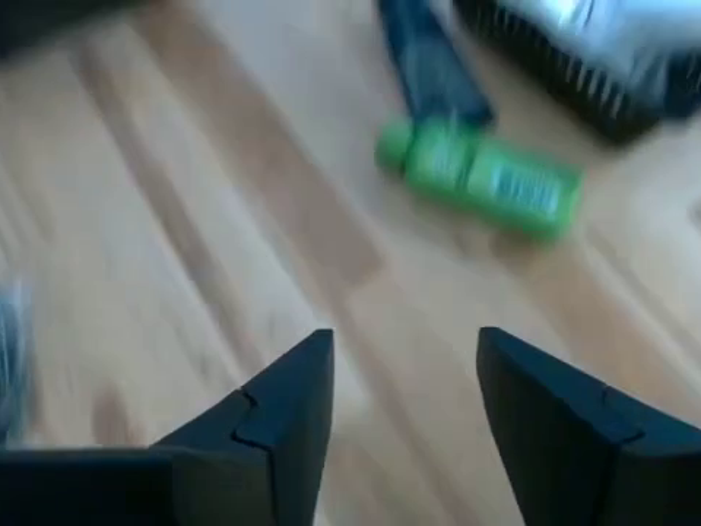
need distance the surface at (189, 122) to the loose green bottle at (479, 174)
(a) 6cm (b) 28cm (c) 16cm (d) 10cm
c
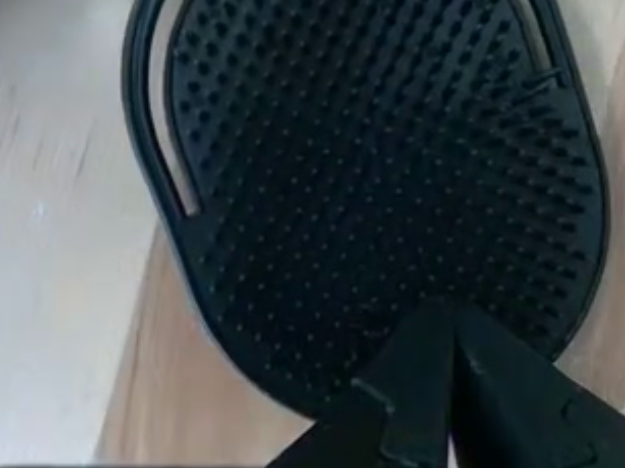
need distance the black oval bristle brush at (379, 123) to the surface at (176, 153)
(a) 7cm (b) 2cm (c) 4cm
c
